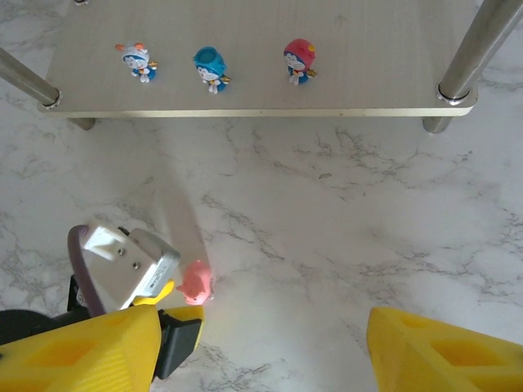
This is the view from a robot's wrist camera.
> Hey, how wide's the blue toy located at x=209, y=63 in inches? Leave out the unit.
1.1
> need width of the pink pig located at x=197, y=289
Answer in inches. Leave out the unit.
1.4
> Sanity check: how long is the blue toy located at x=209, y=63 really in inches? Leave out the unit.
1.8
